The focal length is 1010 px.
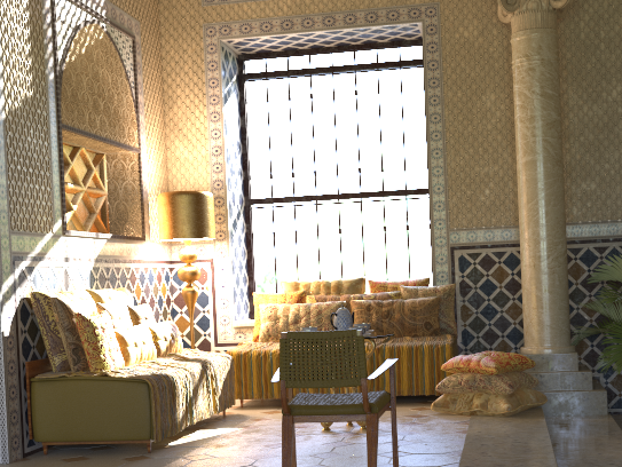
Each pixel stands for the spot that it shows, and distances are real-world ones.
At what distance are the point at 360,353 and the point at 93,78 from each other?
609cm

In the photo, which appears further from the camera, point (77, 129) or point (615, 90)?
point (615, 90)

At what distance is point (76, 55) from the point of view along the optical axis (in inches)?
454

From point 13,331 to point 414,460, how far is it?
400 centimetres

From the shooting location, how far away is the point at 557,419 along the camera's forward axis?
1172 cm

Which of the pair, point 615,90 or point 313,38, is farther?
point 313,38

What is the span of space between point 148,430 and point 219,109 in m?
5.98

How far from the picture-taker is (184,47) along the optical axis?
1441cm

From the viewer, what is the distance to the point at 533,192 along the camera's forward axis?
12.5 meters

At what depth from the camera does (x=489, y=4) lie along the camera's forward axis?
13630 millimetres

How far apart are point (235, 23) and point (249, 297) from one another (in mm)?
3930

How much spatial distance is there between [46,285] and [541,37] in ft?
21.8

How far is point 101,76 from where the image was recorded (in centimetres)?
1221

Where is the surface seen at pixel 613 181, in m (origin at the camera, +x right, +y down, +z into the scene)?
(3.95, -0.68, 13.24)

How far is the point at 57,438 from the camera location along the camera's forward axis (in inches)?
380

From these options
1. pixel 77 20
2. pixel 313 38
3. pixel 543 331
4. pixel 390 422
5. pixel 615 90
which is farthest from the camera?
pixel 313 38

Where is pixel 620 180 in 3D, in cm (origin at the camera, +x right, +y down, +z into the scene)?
(403, -69, 1322)

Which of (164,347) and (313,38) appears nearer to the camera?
(164,347)

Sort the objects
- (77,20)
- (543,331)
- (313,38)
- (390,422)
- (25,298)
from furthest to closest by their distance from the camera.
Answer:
(313,38)
(543,331)
(77,20)
(390,422)
(25,298)

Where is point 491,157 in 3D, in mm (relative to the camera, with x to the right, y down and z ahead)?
(2409, -1008, 13540)

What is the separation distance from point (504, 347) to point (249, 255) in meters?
4.06

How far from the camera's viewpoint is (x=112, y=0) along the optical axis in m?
12.8

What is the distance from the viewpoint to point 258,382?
12.7 metres
